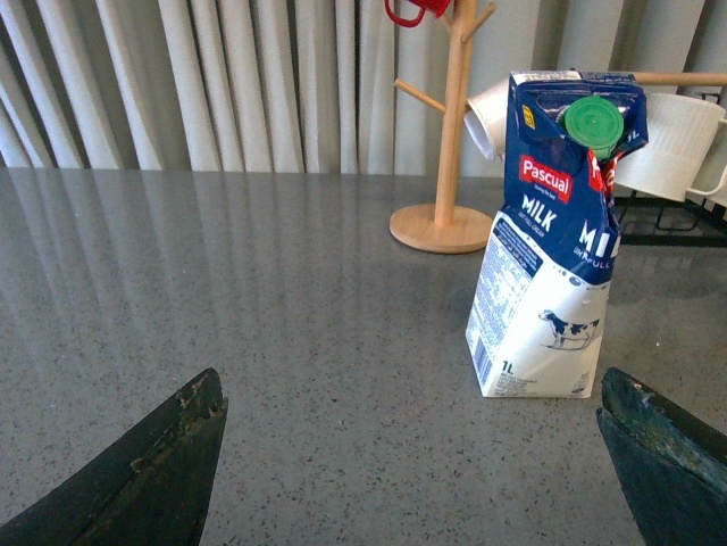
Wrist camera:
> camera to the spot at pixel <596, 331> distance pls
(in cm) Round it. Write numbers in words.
twenty-six centimetres
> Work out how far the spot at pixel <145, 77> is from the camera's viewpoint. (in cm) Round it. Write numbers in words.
seventy-one centimetres
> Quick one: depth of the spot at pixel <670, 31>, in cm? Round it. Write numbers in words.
sixty-two centimetres
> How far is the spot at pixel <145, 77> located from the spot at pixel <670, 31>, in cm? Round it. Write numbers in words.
seventy-seven centimetres
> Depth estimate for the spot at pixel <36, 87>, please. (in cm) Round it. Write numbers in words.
sixty-nine centimetres
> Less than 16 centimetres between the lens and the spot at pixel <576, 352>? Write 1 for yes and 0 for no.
0
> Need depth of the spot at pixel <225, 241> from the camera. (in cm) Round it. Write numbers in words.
fifty-three centimetres
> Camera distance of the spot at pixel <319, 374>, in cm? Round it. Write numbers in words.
thirty-two centimetres
